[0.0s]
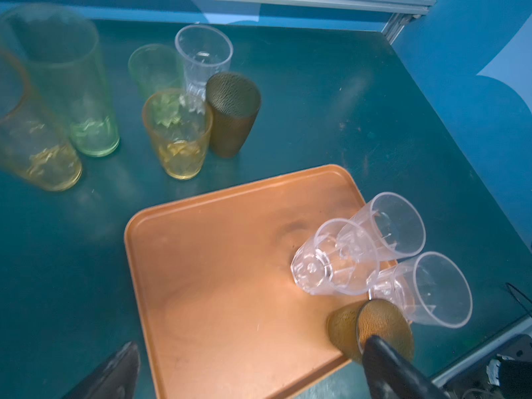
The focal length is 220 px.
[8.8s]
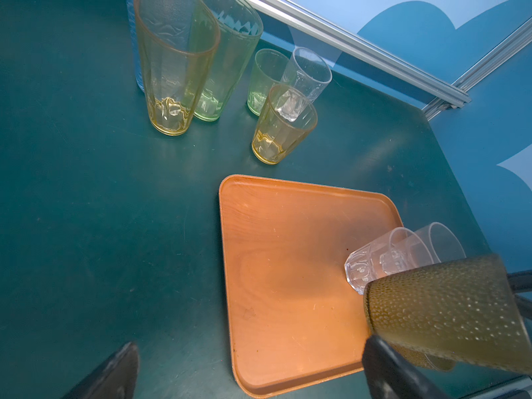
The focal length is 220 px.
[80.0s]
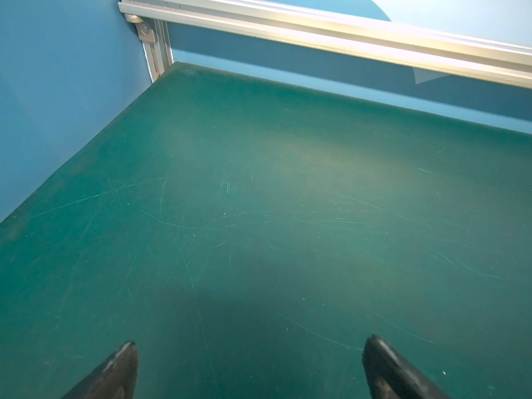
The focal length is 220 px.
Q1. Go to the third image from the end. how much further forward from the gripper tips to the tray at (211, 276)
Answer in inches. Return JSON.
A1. {"answer_in": 7.0}

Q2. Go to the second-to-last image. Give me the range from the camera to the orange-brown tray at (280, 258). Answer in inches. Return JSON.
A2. {"answer_in": 12.6}

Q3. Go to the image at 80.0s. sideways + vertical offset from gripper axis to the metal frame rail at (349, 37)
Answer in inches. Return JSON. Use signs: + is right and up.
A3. {"right_in": 4.9, "up_in": 5.9}

